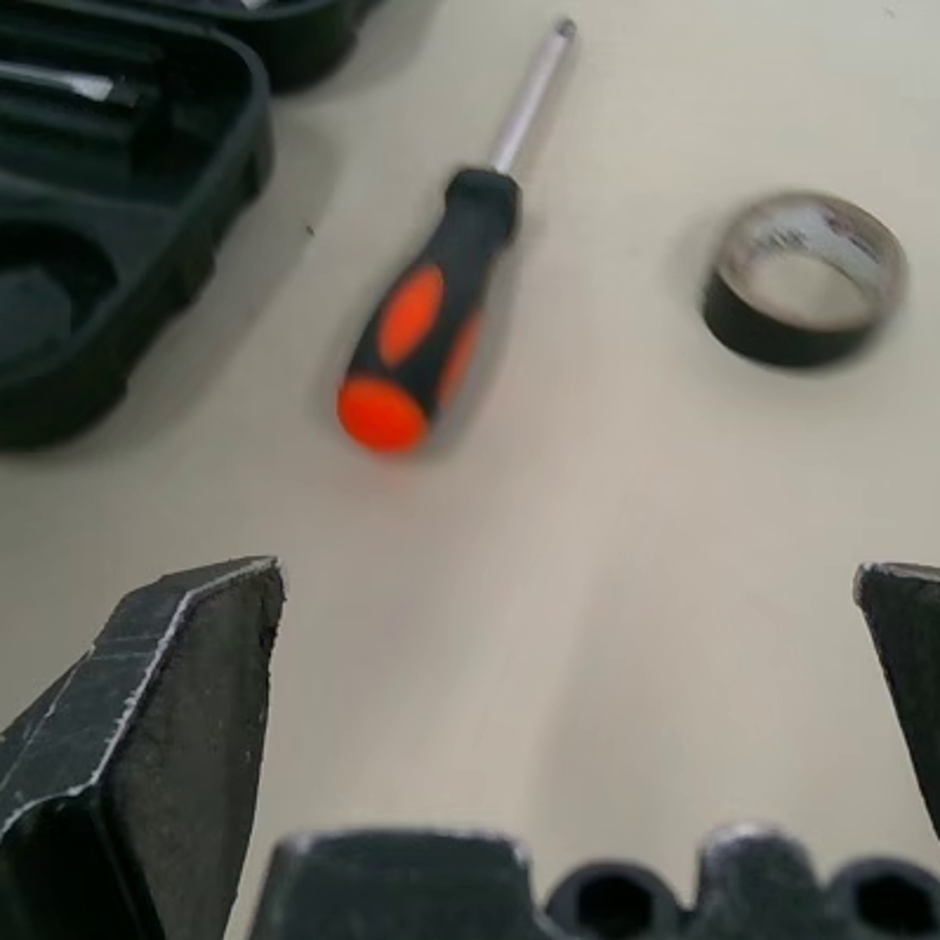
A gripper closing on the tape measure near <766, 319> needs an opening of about 4.8 centimeters.
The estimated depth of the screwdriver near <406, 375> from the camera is 21.2 centimeters.
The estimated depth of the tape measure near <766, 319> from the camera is 24.1 centimeters.
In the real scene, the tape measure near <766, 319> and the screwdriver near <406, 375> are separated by 9.5 centimeters, point to point.
